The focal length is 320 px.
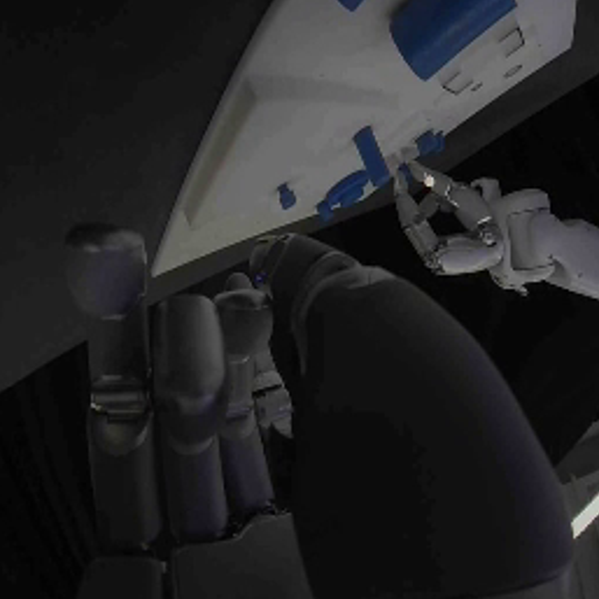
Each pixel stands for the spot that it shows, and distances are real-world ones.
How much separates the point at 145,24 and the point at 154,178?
0.09 m

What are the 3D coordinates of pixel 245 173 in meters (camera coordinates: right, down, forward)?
(-0.035, -0.065, 0.198)

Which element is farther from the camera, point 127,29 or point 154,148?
point 154,148

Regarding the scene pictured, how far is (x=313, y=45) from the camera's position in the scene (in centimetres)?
13.1

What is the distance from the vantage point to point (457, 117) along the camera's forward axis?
33.6cm

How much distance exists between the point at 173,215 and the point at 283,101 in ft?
0.34

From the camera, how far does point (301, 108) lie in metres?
0.17

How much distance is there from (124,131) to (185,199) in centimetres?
7.2

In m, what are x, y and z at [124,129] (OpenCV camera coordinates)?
(-0.078, -0.061, 0.122)

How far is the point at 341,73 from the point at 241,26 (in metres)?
0.07

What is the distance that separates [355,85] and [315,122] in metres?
0.03

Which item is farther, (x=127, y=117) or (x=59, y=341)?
(x=59, y=341)

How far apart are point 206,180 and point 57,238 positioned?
94 mm

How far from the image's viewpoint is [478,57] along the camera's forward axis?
0.18 metres

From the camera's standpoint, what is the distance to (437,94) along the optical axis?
24.2 centimetres

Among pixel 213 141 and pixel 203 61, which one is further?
pixel 213 141

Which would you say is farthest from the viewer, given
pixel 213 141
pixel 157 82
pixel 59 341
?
pixel 59 341

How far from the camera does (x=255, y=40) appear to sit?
0.374 feet

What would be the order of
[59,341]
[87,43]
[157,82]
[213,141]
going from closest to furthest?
[87,43] < [157,82] < [213,141] < [59,341]

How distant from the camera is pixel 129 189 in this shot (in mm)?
162

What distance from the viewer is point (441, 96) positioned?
25.0 cm

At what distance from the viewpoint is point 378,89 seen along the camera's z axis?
19.4 cm

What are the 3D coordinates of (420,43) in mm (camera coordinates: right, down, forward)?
(54, -96, 121)
